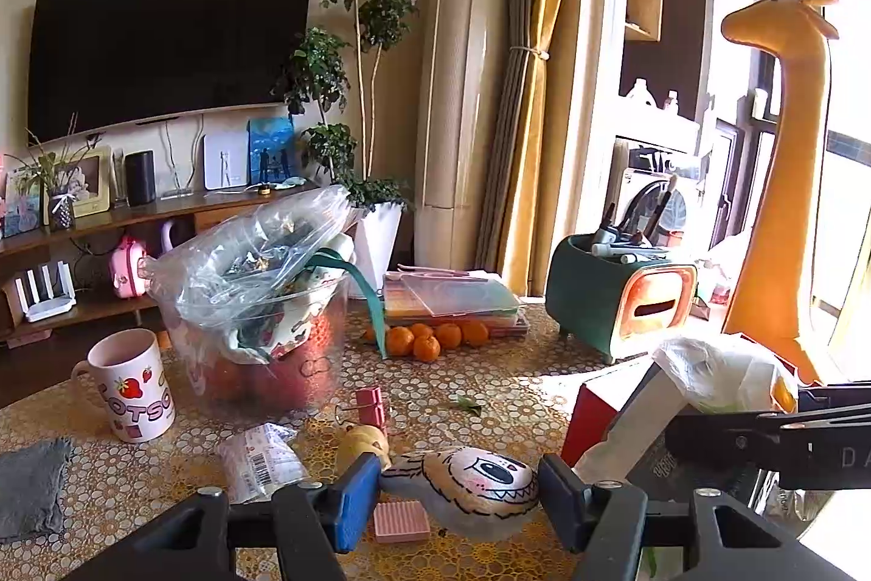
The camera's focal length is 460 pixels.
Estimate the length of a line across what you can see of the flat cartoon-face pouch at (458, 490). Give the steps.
True size ~ 2.7 cm
Edge pixels: (446, 530), (472, 447)
Size in the image = sqrt((472 - 446)**2 + (530 - 447)**2) = 87 px
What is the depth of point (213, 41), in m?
1.25
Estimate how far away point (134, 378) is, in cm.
35.7
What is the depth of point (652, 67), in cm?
195.9
